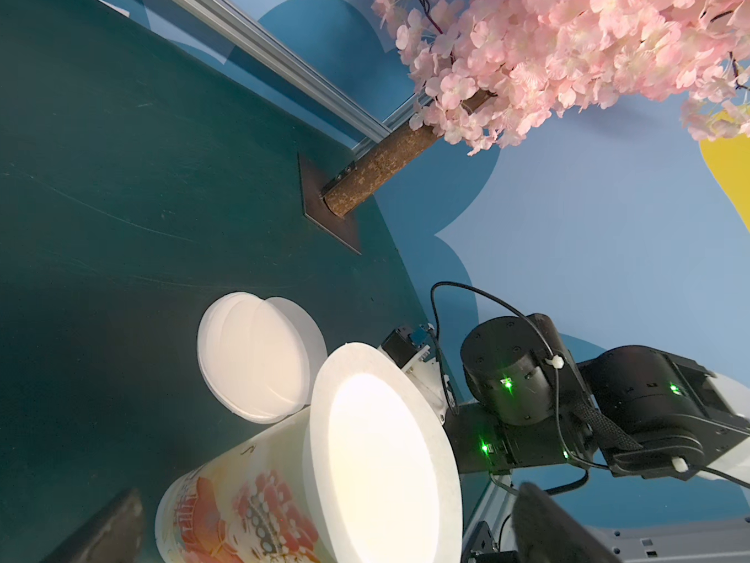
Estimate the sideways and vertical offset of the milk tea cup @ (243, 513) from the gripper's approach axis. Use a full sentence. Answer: To line the gripper up with the milk tea cup @ (243, 513) in its own frame, it should move 42 millimeters left and 92 millimeters down.
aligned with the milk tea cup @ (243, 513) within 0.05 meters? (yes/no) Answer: No.
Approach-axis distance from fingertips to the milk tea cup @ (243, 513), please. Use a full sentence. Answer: Measured along the approach axis, the fingertips are short of the milk tea cup @ (243, 513) by 51 millimeters.
